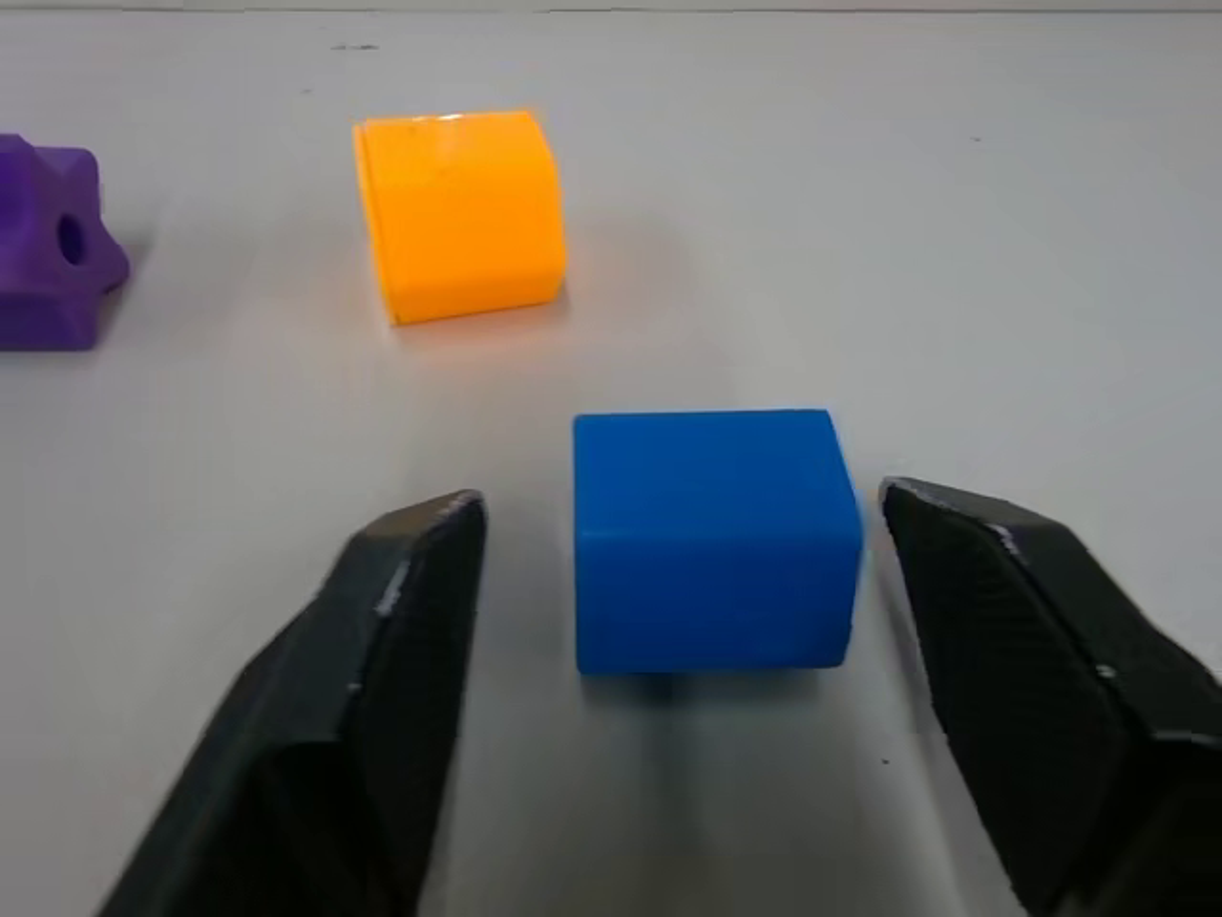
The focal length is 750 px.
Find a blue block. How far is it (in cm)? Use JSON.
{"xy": [711, 541], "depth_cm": 8.0}
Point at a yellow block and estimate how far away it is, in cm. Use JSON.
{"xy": [461, 213], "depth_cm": 12.6}
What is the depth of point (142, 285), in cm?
13.9
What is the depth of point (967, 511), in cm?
8.4
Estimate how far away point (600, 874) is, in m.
0.079
